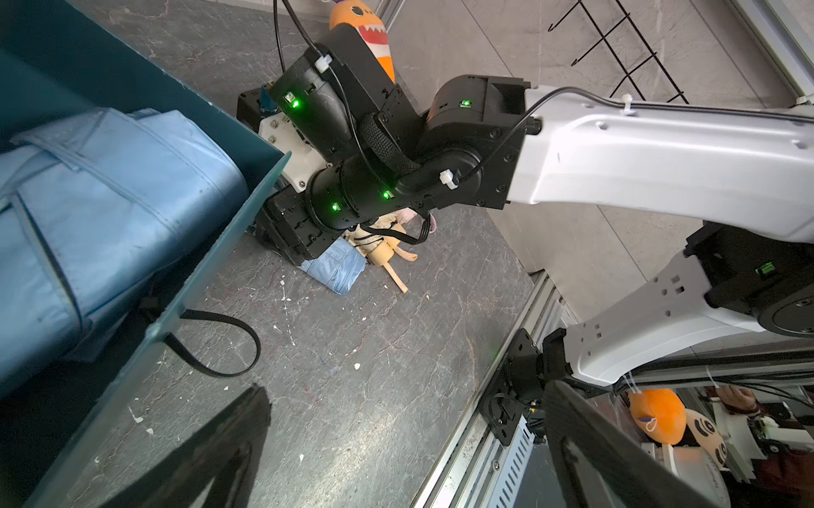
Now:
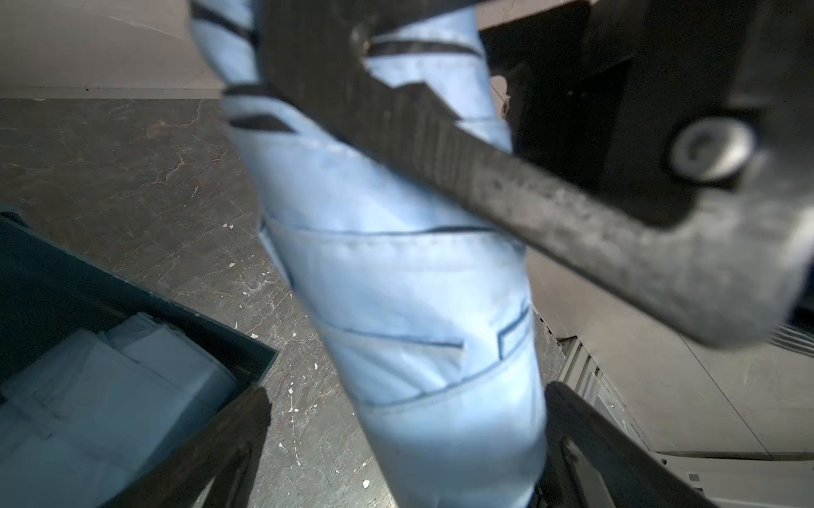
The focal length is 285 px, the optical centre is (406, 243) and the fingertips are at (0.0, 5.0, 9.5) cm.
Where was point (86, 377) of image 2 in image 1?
[105, 132]
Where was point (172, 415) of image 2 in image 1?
[193, 190]
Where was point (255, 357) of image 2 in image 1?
[264, 167]
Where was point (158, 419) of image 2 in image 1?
[180, 187]
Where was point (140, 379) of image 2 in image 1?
[161, 150]
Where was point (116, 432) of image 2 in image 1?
[141, 183]
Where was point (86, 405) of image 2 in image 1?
[109, 153]
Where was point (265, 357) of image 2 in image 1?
[270, 164]
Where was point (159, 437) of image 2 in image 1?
[182, 203]
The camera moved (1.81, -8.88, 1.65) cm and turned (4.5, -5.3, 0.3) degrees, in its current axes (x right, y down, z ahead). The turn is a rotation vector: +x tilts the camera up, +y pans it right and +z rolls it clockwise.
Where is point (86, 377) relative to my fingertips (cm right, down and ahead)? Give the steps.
Match in image 1: (105, 132)
Lens distortion: small
With the camera's turn undone = (105, 132) rotated by (-4.5, 5.3, -0.3) degrees = (162, 166)
Parallax in y = 166 − 377 = -211 px
Pixels from centre = 166 − 243 = -77 px
Depth = (focal length × move down − pixels from centre × move ahead) / parallax = (285 × (-8.88) − (-77) × 1.65) / (-211) = (-2530.8 − (-127.05)) / (-211) = -2403.75 / (-211) = 11.4 cm
Right of the camera ≈ -12.8 cm
Down from the camera ≈ 5.1 cm
Offset = (right, down, depth) − fingertips = (-12.8, 5.1, 11.4) − (0.0, 5.0, 9.5) = (-12.8, 0.1, 1.9) cm
Between the fingers? no
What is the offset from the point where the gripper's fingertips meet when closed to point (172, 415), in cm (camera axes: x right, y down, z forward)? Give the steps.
Match in image 1: (193, 190)
Lens distortion: small
With the camera's turn undone = (193, 190) rotated by (-4.5, 5.3, -0.3) degrees = (233, 216)
Parallax in y = 216 − 415 = -199 px
Pixels from centre = 216 − 243 = -27 px
Depth = (focal length × move down − pixels from centre × move ahead) / parallax = (285 × (-8.88) − (-27) × 1.65) / (-199) = (-2530.8 − (-44.55)) / (-199) = -2486.25 / (-199) = 12.5 cm
Right of the camera ≈ -10.3 cm
Down from the camera ≈ 7.1 cm
Offset = (right, down, depth) − fingertips = (-10.3, 7.1, 12.5) − (0.0, 5.0, 9.5) = (-10.3, 2.1, 3.0) cm
Between the fingers? no
